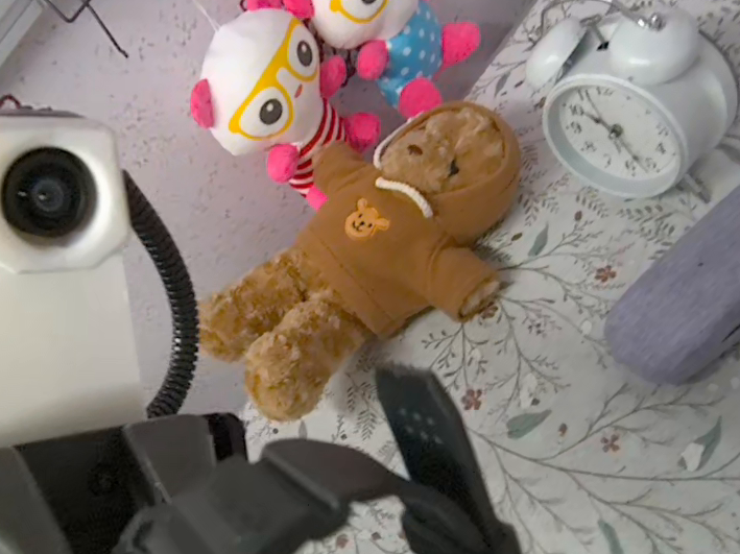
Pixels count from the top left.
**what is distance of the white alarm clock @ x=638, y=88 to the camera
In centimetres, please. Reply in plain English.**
Looks like 42.5 centimetres.

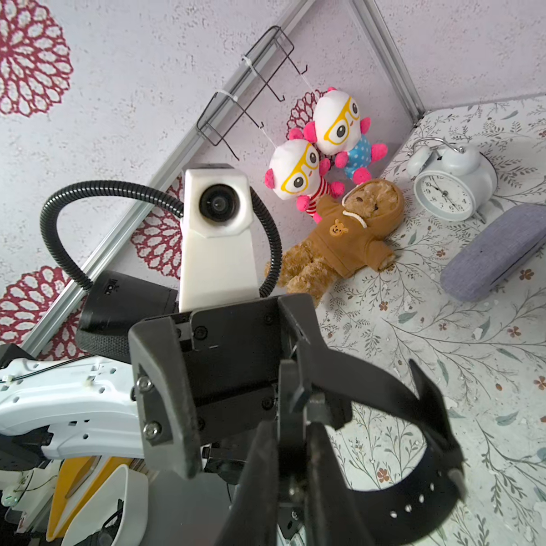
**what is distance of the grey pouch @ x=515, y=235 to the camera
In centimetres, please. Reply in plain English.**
Looks like 40.5 centimetres.

